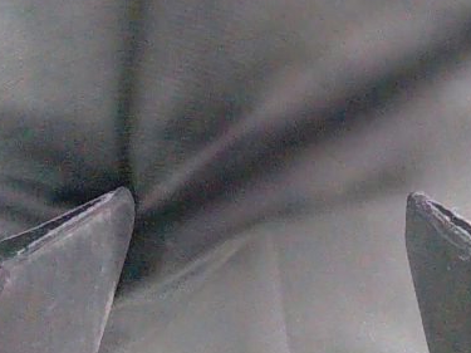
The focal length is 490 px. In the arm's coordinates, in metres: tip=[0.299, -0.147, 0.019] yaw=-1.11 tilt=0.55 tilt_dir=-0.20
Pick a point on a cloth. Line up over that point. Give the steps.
Cloth: pixel (278, 37)
Where the gripper would land: (251, 182)
Error right in the image ≈ 0.009 m
Error up in the image ≈ 0.047 m
Image right, in the arm's axes = (cos(yaw), sin(yaw)) = (cos(-1.11), sin(-1.11)) = (0.445, -0.896)
Image up, in the arm's axes = (-sin(yaw), cos(yaw)) = (0.896, 0.445)
Move = error right × image right + error up × image up = 0.009 × (0.445, -0.896) + 0.047 × (0.896, 0.445) = (0.046, 0.013) m
New position = tip + move = (0.299, -0.147) + (0.046, 0.013) = (0.345, -0.134) m
Distance to move = √(0.046² + 0.013²) = 0.048 m
Lined up to begin with (within 0.02 m)? 0.048 ≥ 0.02, so no
